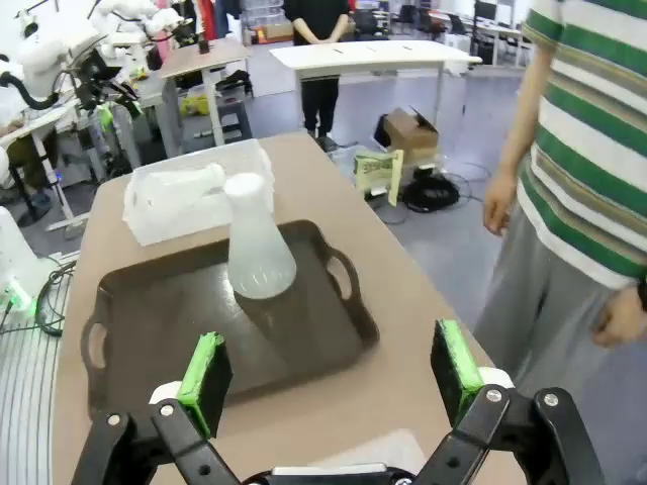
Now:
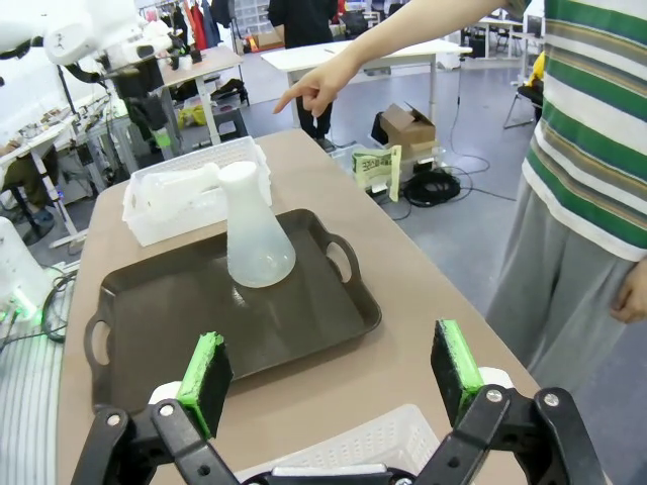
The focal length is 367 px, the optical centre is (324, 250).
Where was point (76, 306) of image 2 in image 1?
[73, 304]
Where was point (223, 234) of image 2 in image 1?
[225, 241]
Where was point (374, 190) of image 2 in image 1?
[373, 193]
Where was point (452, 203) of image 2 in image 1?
[450, 211]
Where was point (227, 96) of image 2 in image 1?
[232, 87]
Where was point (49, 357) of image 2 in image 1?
[42, 350]
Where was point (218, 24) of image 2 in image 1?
[228, 15]
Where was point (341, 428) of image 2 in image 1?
[334, 446]
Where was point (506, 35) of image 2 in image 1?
[515, 45]
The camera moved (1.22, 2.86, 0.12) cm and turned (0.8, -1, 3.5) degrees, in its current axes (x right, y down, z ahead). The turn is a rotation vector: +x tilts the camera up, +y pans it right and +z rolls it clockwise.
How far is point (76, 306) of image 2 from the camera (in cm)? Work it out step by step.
Same point in image 1: (73, 304)
Lens distortion: too large to triangulate
Depth by eye ~ 54.0 cm
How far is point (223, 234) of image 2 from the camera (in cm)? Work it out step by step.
Same point in image 1: (225, 241)
Lens distortion: small
With the camera's turn undone = (225, 241) rotated by (-0.8, 1, -3.5) degrees = (232, 252)
Disparity in y = 252 - 234 = 18 px
Pixels from centre = 252 - 250 = 2 px
Depth = (focal length * move down - pixels from centre * move ahead) / disparity = (367 * 2.86 - 2 * 0.12) / 18 = (1049.62 - 0.24) / 18 = 1049.38 / 18 = 58.3 cm
